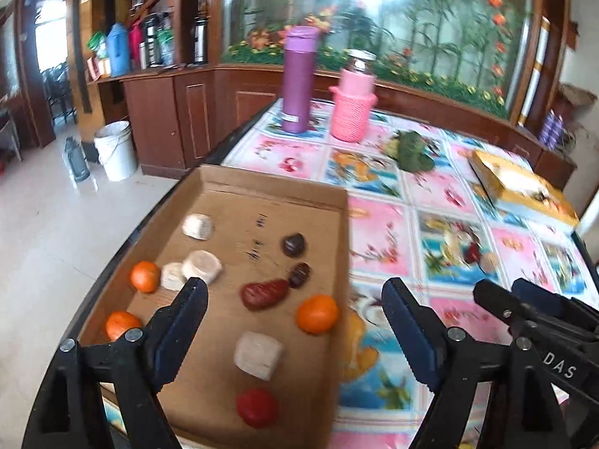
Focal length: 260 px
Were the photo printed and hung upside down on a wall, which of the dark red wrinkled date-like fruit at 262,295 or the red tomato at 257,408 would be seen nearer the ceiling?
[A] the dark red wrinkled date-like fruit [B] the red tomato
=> B
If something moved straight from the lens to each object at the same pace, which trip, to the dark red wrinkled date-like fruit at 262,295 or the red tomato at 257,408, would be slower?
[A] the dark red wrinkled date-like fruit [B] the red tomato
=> A
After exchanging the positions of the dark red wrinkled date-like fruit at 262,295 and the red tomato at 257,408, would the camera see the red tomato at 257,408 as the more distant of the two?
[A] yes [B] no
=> A
